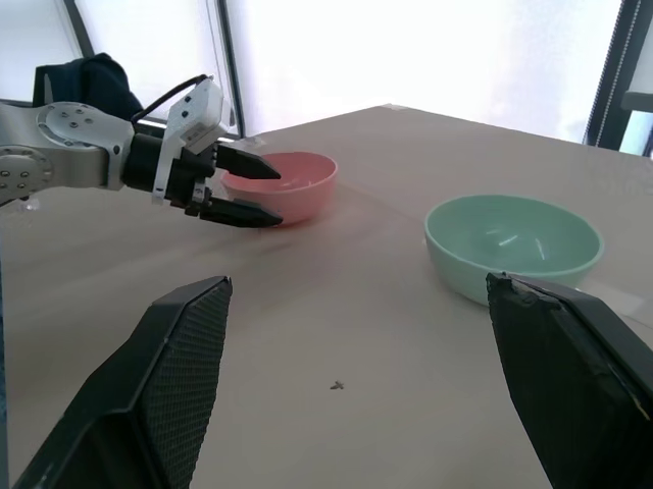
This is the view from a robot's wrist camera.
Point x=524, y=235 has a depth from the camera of 35.3 cm.
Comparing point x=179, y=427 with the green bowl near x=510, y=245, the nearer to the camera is point x=179, y=427.
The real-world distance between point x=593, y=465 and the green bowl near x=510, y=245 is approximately 32.7 cm.
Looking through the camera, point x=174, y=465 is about 6.6 cm away.
